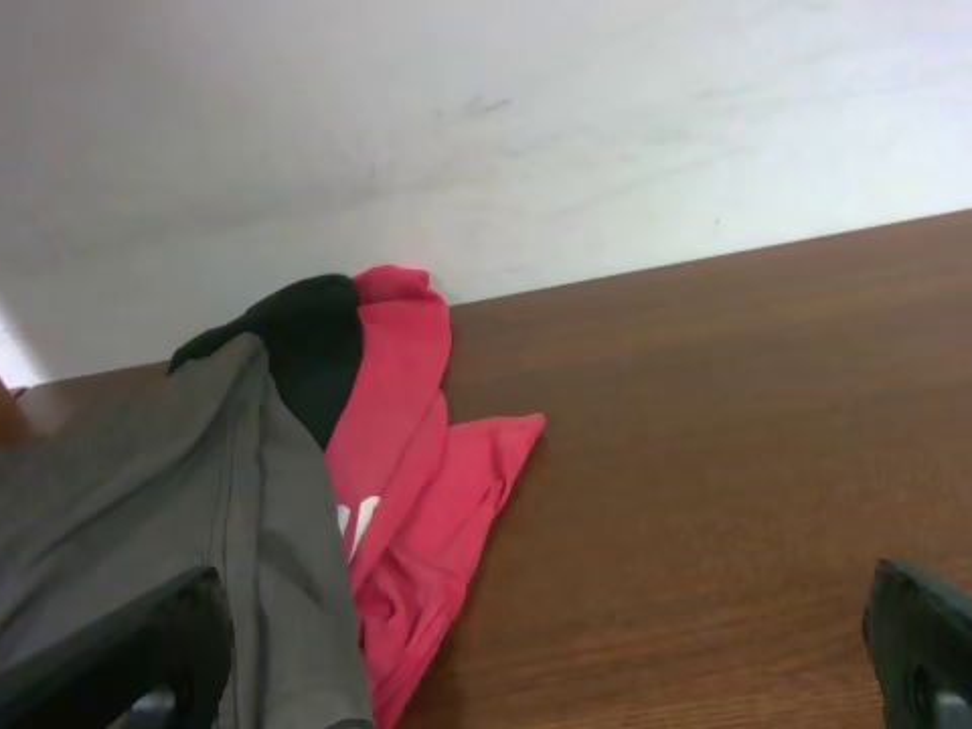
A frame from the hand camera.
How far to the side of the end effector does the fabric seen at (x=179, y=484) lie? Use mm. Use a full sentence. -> Lining my fingers up with the fabric seen at (x=179, y=484) takes a sideways move of 219 mm left.
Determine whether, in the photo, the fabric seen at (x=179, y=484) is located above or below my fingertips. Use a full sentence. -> In the photo, the fabric seen at (x=179, y=484) is above the fingertips.
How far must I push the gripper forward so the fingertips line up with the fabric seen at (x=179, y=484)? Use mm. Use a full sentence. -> Looking down the gripper's axis, the fingertips are behind the fabric seen at (x=179, y=484) by 242 mm.
